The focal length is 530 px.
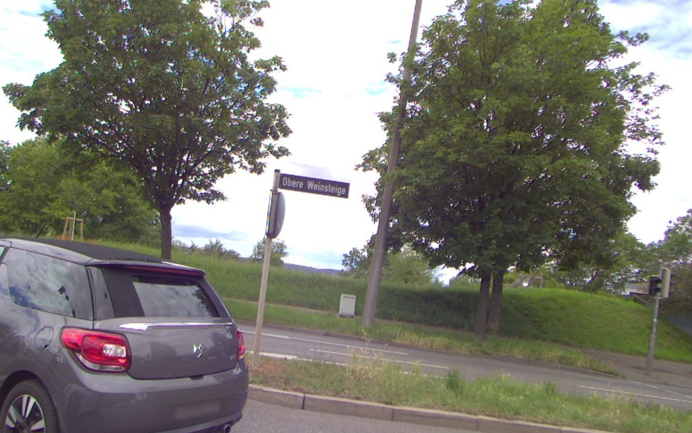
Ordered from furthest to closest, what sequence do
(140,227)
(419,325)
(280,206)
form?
(140,227) > (419,325) > (280,206)

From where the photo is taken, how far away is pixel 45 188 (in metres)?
51.1

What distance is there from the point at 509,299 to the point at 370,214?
868 cm

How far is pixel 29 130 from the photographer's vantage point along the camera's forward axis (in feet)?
48.7

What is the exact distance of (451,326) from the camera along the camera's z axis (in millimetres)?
21577

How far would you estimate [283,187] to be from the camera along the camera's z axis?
22.6ft

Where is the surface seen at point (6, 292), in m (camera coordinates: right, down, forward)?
(-2.28, 0.48, 3.34)

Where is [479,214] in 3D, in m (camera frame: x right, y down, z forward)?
(4.45, -0.03, 18.25)

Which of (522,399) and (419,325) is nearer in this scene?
(522,399)

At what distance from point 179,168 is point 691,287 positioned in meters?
24.2

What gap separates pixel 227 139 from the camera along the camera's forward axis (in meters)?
13.0

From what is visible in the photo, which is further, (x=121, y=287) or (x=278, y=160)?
(x=278, y=160)

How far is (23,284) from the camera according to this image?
3243 mm

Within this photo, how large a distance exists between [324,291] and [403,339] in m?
8.16

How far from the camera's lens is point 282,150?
52.6 ft

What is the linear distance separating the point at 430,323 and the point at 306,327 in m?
8.42

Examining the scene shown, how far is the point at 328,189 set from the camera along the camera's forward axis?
23.0 feet

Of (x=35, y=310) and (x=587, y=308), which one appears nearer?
(x=35, y=310)

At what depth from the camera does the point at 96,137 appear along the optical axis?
15280mm

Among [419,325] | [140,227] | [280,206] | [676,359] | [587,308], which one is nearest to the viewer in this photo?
[280,206]

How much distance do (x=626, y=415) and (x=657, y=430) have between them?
681mm

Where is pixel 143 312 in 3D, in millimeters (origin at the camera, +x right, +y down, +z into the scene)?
(-1205, 546, 2998)

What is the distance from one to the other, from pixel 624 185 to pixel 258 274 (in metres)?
15.3
